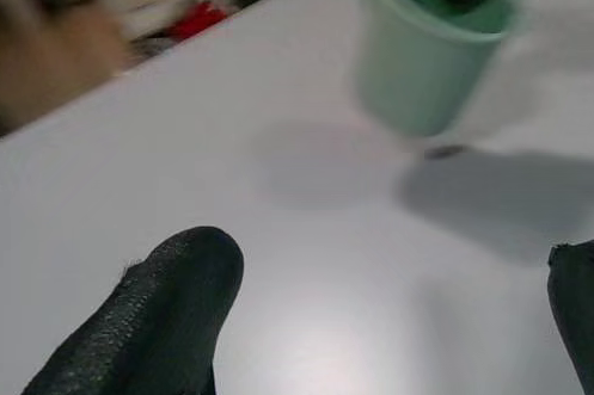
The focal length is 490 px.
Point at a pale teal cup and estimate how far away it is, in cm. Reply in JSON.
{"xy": [426, 51], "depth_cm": 24.0}
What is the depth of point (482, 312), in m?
0.25
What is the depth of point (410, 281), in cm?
27.8
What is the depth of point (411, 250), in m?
0.29
